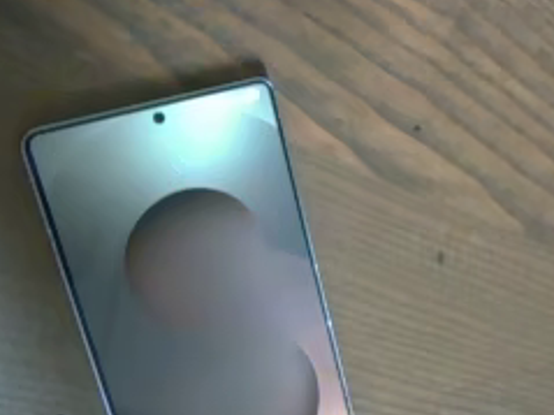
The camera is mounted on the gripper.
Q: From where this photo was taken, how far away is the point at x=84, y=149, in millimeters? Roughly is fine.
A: 236 millimeters
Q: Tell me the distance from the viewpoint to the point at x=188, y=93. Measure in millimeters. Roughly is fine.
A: 245 millimeters
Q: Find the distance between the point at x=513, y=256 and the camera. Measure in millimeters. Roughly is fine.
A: 320 millimeters
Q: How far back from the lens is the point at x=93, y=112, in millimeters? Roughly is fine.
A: 243 millimeters
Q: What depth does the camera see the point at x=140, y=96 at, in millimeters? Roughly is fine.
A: 248 millimeters
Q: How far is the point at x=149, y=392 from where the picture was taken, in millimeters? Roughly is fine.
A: 252 millimeters
